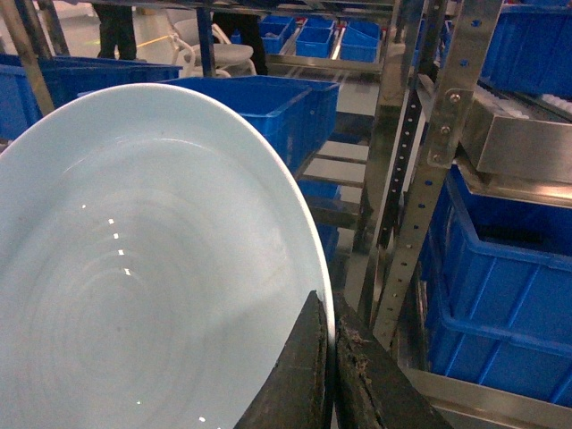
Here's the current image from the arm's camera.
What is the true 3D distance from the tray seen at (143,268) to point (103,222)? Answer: 2.8 cm
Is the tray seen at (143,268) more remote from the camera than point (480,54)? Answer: No
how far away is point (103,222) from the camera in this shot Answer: 14.5 cm
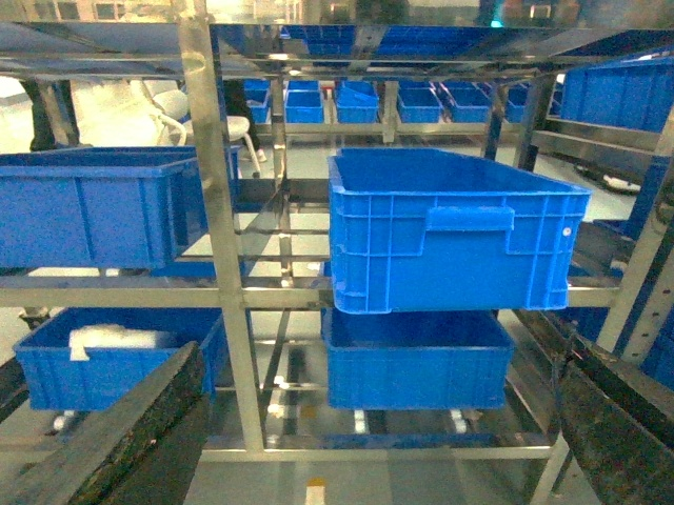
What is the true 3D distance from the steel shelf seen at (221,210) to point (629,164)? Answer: 78.6 cm
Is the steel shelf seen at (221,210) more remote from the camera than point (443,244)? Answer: Yes
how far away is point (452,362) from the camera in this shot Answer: 95.3 cm
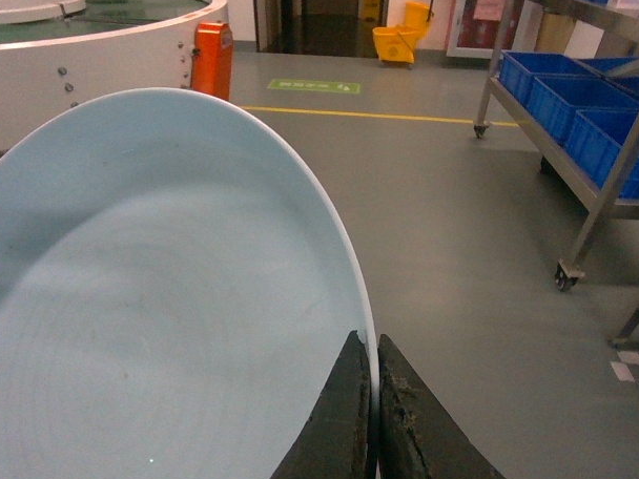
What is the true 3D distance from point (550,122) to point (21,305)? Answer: 206.8 cm
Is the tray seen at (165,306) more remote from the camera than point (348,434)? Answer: Yes
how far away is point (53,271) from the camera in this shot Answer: 15.2 cm
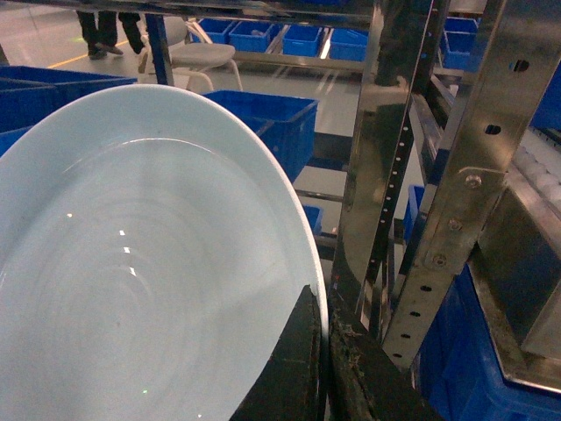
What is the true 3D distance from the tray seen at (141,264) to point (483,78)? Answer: 28.2 cm
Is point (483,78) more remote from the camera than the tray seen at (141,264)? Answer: Yes
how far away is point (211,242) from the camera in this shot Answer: 12.9 cm
